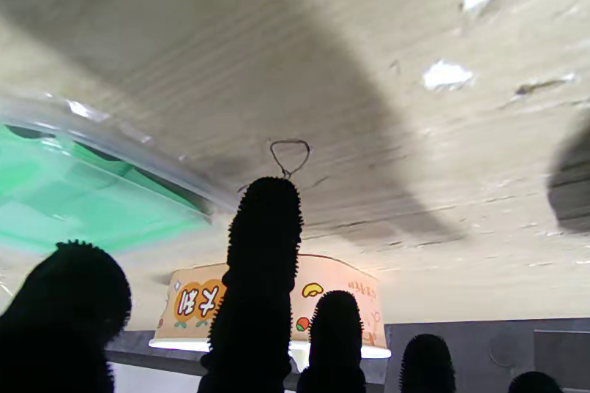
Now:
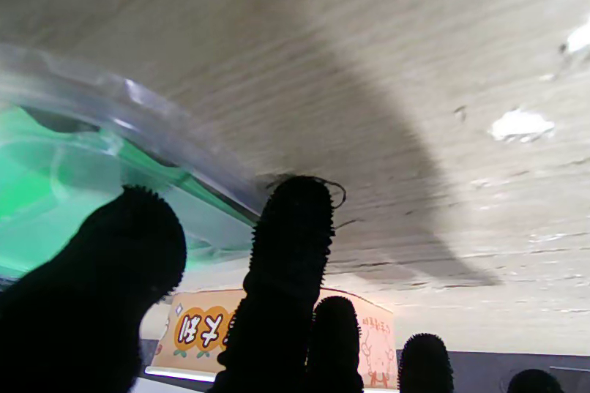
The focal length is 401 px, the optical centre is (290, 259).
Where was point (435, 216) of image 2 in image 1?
[395, 169]
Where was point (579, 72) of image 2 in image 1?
[479, 26]
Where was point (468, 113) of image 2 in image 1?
[401, 67]
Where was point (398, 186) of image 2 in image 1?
[358, 140]
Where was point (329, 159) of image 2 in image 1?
[294, 117]
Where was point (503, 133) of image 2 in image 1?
[433, 84]
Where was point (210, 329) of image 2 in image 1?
[207, 300]
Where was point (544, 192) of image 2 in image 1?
[481, 138]
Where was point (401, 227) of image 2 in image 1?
[368, 182]
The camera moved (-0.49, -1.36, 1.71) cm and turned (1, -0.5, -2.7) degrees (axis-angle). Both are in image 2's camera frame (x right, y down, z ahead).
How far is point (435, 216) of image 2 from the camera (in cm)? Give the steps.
In image 1: (395, 169)
Lens distortion: small
With the camera's turn undone = (395, 169) rotated by (-1, 0.5, 2.7) degrees = (402, 181)
Parallax in y = 181 - 216 = -35 px
Pixels from centre = 181 - 259 = -78 px
Depth = (focal length × move down - pixels from centre × move ahead) / parallax = (401 × (-1.36) - (-78) × 1.71) / (-35) = (-545.36 - (-133.38)) / (-35) = -411.98 / (-35) = 11.8 cm
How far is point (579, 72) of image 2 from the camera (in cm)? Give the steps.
In image 1: (479, 26)
Lens distortion: small
With the camera's turn undone = (479, 26) rotated by (-1, 0.5, 2.7) degrees = (492, 43)
Parallax in x = 492 - 579 = -87 px
Pixels from centre = 492 - 290 = 202 px
Depth = (focal length × move right - pixels from centre × move ahead) / parallax = (401 × (-0.49) - 202 × 1.71) / (-87) = (-196.49 - 345.42) / (-87) = -541.91 / (-87) = 6.2 cm
